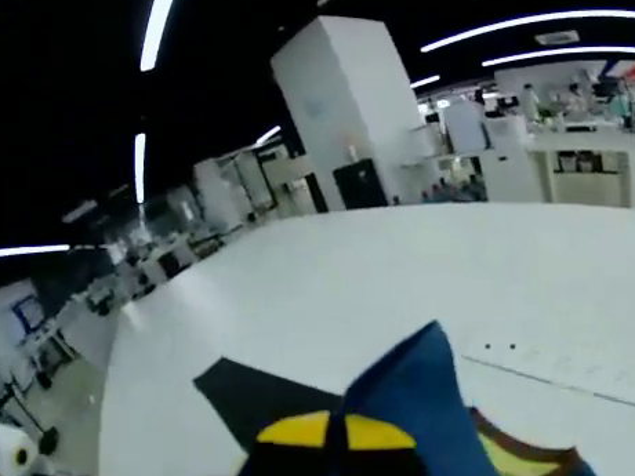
Question: Please tell me the depth of point (198, 162) as seen from the camera.
Answer: 5.59 meters.

Question: Please tell me the depth of point (425, 79) as seen from the camera.
Answer: 5.37 meters.

Question: Please tell me the depth of point (359, 40) as seen from the camera.
Answer: 2.54 meters.

Question: Please tell me the depth of point (319, 142) as seen from the camera.
Answer: 3.08 meters.

Question: Please tell me the depth of point (409, 184) as seen from the camera.
Answer: 2.79 meters.

Question: Please tell me the depth of point (127, 193) as seen from the camera.
Answer: 4.80 meters.

Question: In this picture, how far from the camera is point (373, 349)?
Answer: 0.40 meters.

